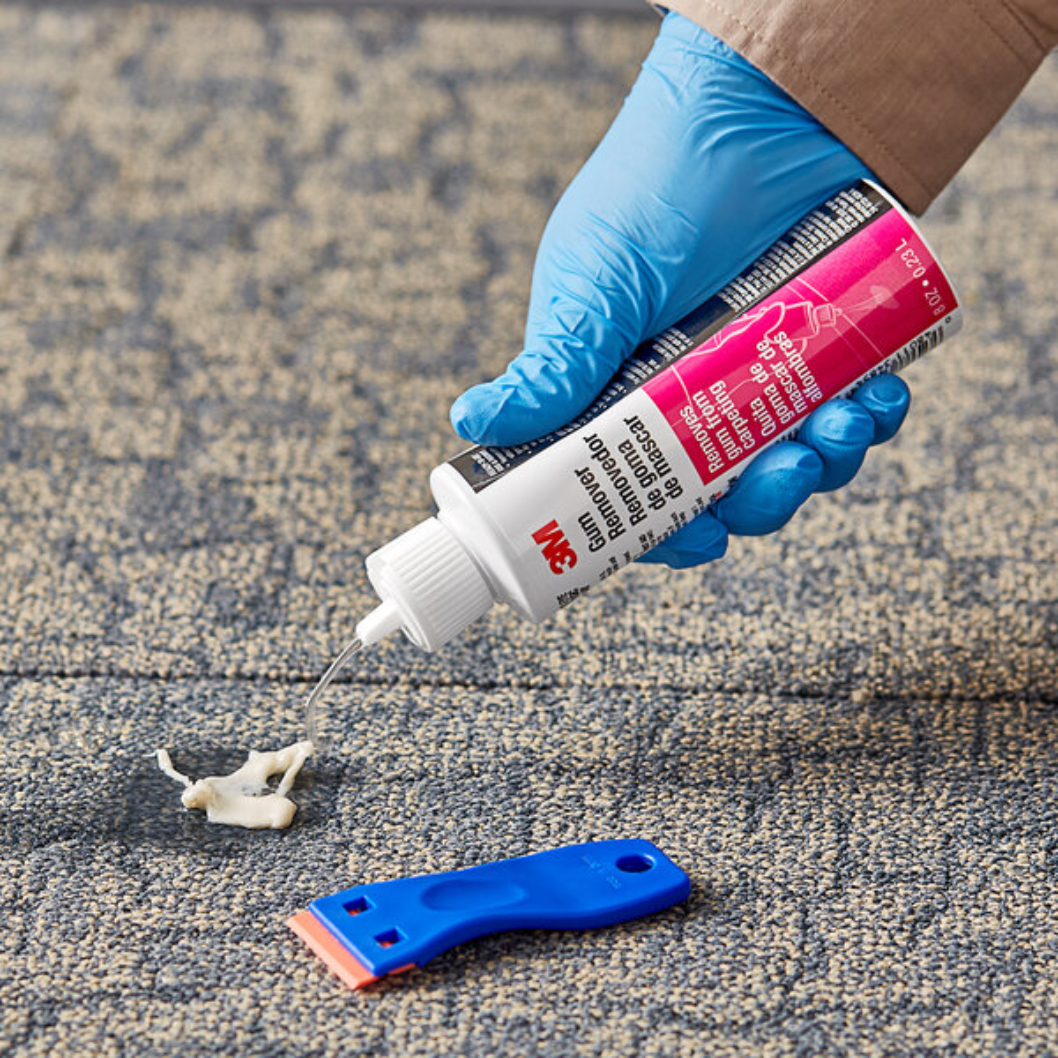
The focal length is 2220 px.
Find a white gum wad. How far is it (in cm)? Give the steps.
Location: (245, 789)
Edges: (180, 796), (293, 783)
Size in the image = √((293 - 180)² + (796 - 783)²) = 114 px
True size ≈ 2.9 cm
Distance from the camera = focal length · true size / size in the image = 2220 · 2.9 / 114 = 56.5 cm
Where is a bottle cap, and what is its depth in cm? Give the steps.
Location: (424, 588)
Edges: (367, 644), (464, 549)
Size in the image = √((464 - 367)² + (644 - 549)²) = 136 px
True size ≈ 3.3 cm
Distance from the camera = focal length · true size / size in the image = 2220 · 3.3 / 136 = 53.9 cm
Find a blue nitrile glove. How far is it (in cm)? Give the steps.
Location: (669, 258)
Edges: (663, 559), (695, 25)
Size in the image = √((695 - 663)² + (559 - 25)²) = 535 px
True size ≈ 14.0 cm
Distance from the camera = focal length · true size / size in the image = 2220 · 14.0 / 535 = 58.1 cm
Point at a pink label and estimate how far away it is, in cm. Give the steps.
Location: (803, 344)
Edges: (679, 436), (930, 253)
Size in the image = √((930 - 679)² + (436 - 253)²) = 311 px
True size ≈ 7.7 cm
Distance from the camera = focal length · true size / size in the image = 2220 · 7.7 / 311 = 55.0 cm
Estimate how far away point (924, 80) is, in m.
0.59
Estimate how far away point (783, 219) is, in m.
0.59
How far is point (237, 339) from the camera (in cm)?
77.6
